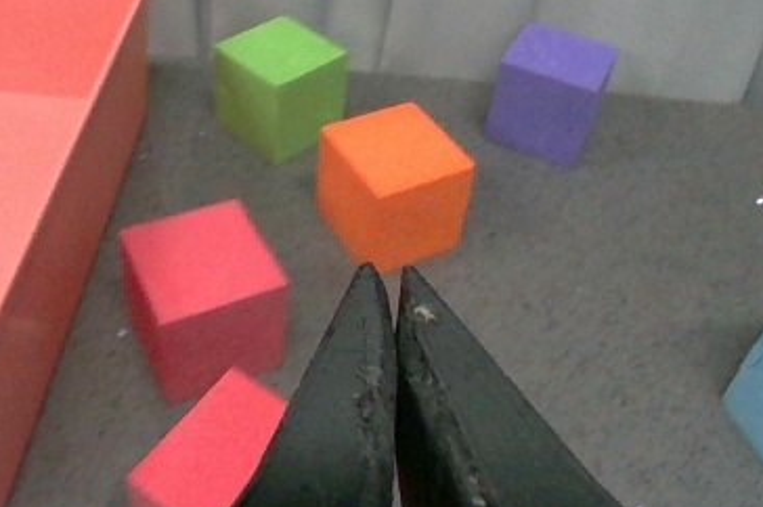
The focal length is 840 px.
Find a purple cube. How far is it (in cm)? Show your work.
Pixel: (554, 70)
Edges: (527, 151), (568, 32)
Span in pixels = sqrt((568 - 527)^2 + (151 - 32)^2) = 126 px
Real span ≈ 8.1 cm
Depth = focal length * real span / span in pixels = 840 * 8.1 / 126 = 54.0 cm
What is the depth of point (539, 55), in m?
0.526
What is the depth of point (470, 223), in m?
0.490
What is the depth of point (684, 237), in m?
0.490
